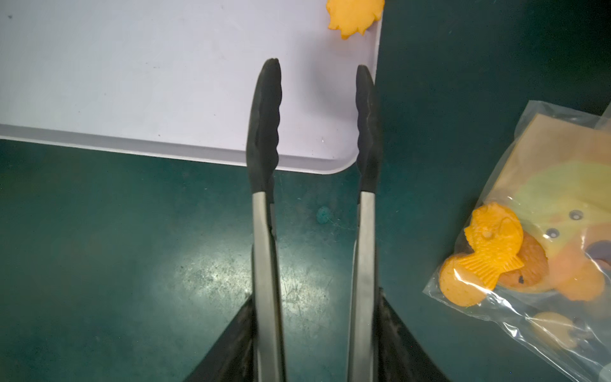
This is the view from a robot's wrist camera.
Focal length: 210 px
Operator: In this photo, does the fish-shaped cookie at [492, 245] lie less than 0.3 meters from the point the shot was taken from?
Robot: yes
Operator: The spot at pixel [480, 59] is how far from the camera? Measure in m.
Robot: 0.177 meters
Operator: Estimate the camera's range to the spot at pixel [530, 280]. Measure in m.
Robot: 0.171 meters
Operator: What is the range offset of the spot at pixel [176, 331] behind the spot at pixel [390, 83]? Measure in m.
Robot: 0.033 meters
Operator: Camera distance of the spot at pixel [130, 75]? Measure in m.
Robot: 0.193 meters
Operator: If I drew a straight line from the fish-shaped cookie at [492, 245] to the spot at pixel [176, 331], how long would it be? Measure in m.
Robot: 0.297 meters
